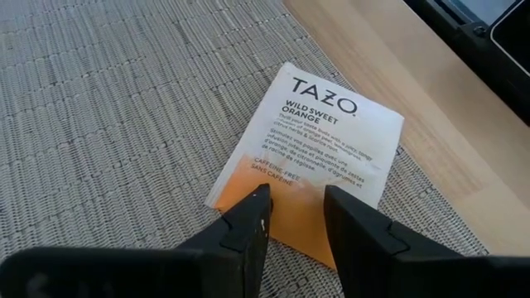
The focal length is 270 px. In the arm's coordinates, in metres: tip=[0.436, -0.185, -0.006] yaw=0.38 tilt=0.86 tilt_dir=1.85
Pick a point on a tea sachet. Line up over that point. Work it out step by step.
Tea sachet: pixel (318, 141)
Going straight down, the gripper lands at: (292, 198)
Error right in the image ≈ 0.010 m
Error up in the image ≈ 0.021 m
Image right, in the arm's axes = (cos(yaw), sin(yaw)) = (cos(0.38), sin(0.38)) = (0.929, 0.371)
Image up, in the arm's axes = (-sin(yaw), cos(yaw)) = (-0.371, 0.929)
Move = error right × image right + error up × image up = 0.010 × (0.929, 0.371) + 0.021 × (-0.371, 0.929) = (0.001, 0.023) m
Target = tip + move = (0.436, -0.185) + (0.001, 0.023) = (0.437, -0.162) m
Distance to move = √(0.001² + 0.023²) = 0.023 m
Already lined up (within 0.02 m)? 0.023 ≥ 0.02, so no
